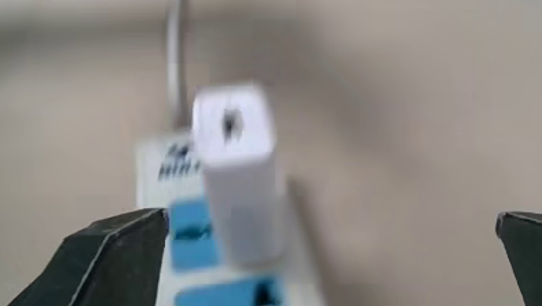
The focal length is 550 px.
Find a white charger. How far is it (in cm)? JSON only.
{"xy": [234, 131], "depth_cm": 16.7}
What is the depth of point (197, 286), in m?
0.182
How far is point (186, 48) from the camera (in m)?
0.333
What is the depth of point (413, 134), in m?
0.271
